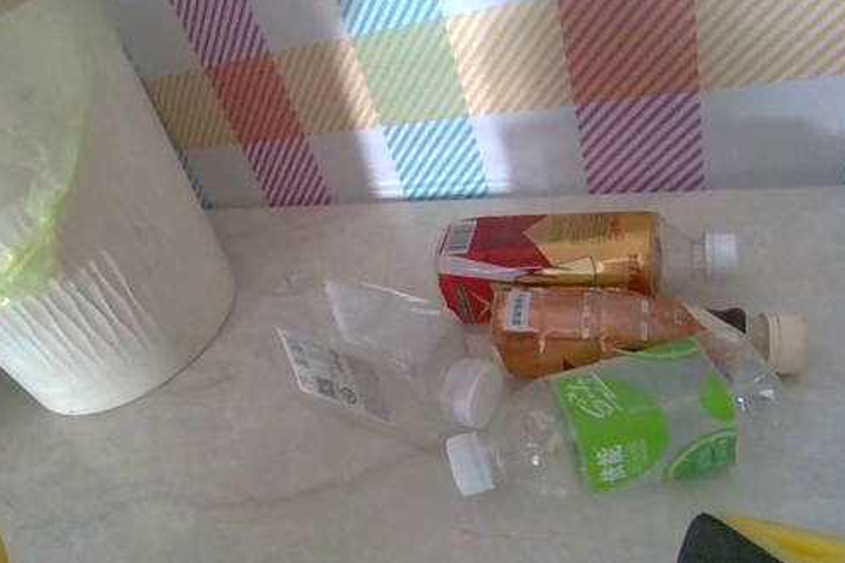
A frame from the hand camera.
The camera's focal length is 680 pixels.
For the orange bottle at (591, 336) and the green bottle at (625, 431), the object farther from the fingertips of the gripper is the orange bottle.
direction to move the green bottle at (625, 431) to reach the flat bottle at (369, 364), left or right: left
